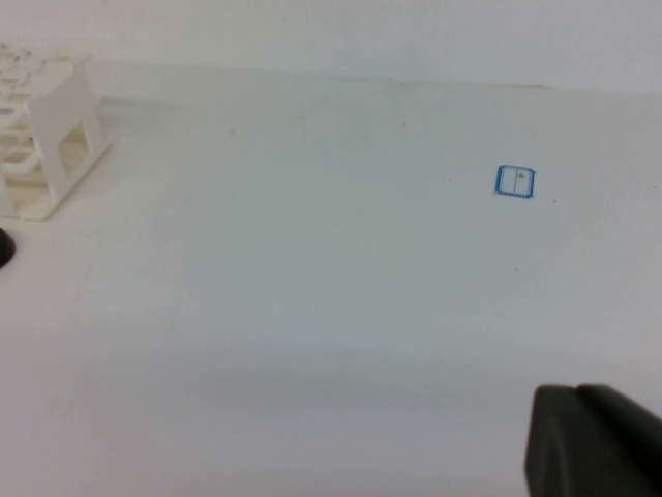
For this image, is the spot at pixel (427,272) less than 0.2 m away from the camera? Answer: no
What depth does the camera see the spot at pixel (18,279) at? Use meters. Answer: That's 0.362 m.
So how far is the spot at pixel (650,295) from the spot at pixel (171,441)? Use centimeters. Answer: That's roughly 28.3 cm.
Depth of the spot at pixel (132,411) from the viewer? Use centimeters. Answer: Roughly 29.6 cm.
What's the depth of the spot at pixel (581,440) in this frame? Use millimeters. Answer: Its depth is about 91 mm.
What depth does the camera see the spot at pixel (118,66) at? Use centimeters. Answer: Its depth is about 58.7 cm.
